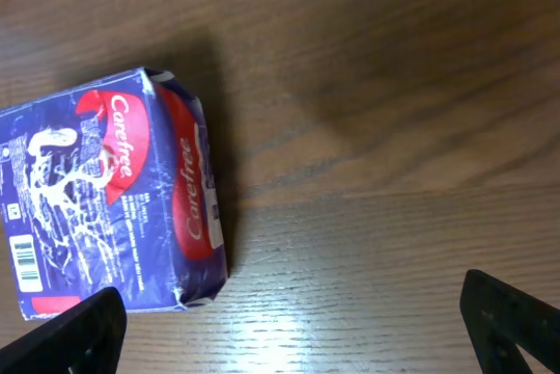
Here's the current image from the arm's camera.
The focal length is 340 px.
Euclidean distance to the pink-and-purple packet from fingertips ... 12.2 centimetres.
